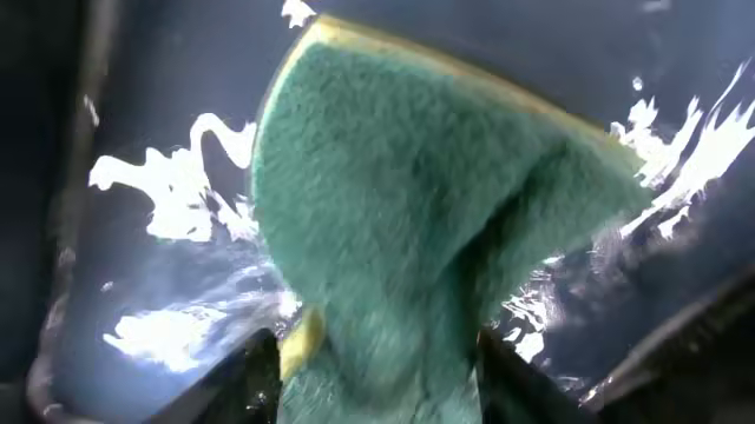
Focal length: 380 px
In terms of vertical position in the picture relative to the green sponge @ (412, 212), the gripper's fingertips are further down.
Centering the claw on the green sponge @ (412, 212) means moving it 0.8 cm to the right and 3.4 cm up.
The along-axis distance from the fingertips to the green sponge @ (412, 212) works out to 0.8 cm.
